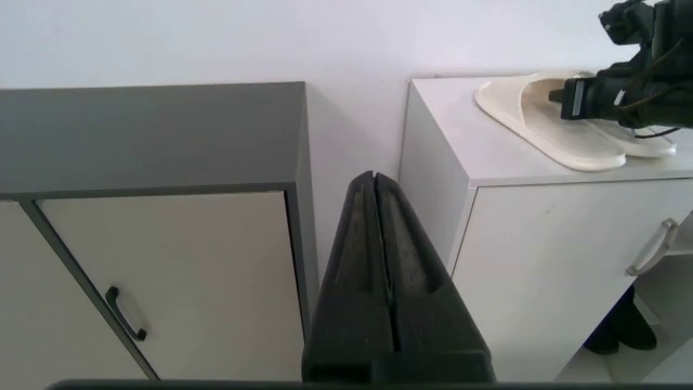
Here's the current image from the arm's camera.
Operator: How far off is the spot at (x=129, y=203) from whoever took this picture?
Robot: approximately 35.4 centimeters
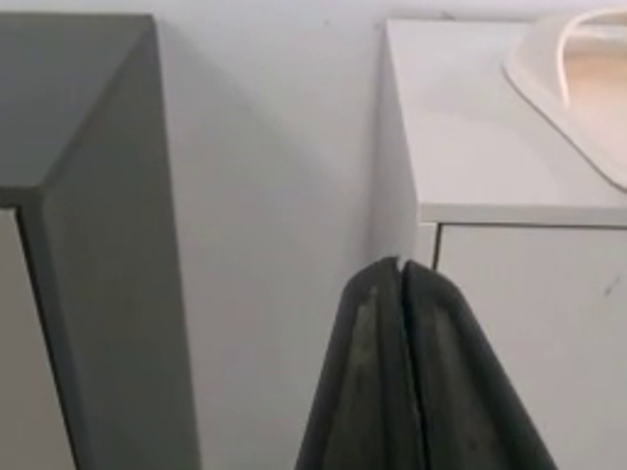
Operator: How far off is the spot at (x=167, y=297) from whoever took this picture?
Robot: approximately 68.4 centimeters
